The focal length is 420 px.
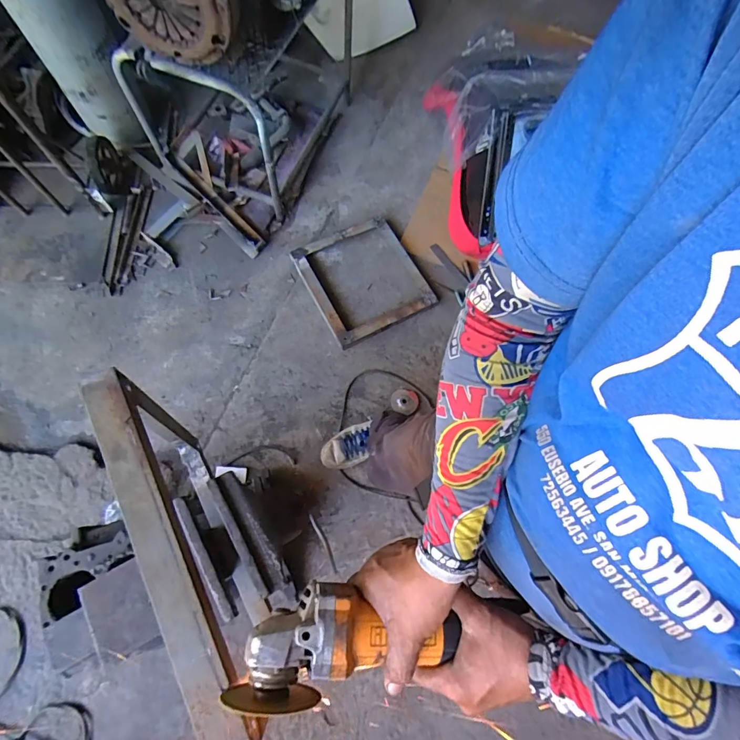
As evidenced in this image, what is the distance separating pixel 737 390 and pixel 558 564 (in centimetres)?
17.4

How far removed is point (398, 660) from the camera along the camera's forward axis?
0.360 metres

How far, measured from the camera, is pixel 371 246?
1509 mm

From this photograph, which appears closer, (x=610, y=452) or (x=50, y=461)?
(x=610, y=452)

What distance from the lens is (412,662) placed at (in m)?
0.360

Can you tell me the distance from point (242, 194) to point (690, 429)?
5.385ft

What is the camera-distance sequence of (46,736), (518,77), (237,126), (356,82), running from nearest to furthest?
(46,736) < (518,77) < (237,126) < (356,82)

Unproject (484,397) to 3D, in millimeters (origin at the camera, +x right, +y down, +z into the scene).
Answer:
(87, 21, 320)

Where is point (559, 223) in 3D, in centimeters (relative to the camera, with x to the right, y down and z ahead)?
(10.6, -8.2, 23.6)

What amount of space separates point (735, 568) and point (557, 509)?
0.092 m

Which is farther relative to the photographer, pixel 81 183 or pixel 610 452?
pixel 81 183

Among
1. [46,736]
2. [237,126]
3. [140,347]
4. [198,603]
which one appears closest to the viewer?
[198,603]

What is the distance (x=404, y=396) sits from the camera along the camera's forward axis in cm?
133.4

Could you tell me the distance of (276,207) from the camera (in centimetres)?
152.7

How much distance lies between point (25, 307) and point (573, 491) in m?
1.830

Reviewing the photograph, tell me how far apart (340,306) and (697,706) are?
1271mm

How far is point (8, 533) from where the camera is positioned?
119.5cm

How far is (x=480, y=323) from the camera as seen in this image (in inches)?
12.37

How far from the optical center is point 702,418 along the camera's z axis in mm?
183

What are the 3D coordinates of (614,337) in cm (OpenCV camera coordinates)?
(12.3, -1.6, 21.3)

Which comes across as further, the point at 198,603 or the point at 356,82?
the point at 356,82

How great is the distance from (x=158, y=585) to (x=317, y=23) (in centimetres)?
180.5

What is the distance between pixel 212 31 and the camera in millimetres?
987
